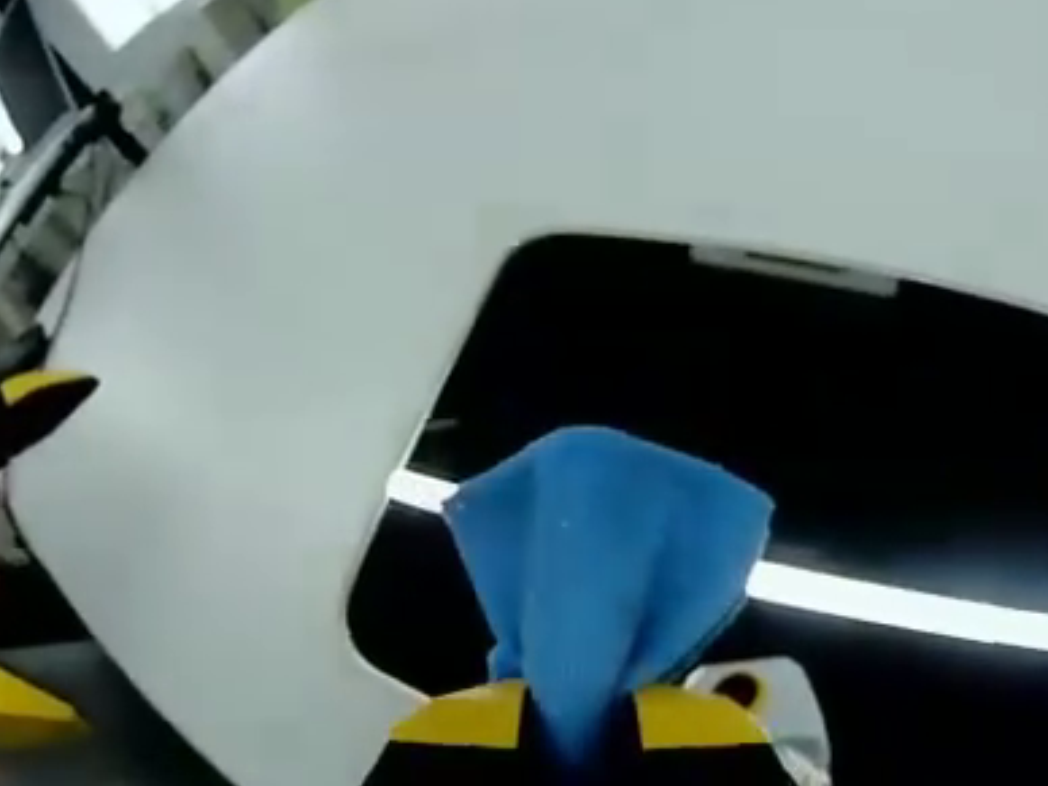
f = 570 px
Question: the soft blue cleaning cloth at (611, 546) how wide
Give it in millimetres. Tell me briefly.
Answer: The soft blue cleaning cloth at (611, 546): about 60 mm.

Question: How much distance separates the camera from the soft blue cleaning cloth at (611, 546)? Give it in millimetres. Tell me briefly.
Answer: Estimated at 109 mm.

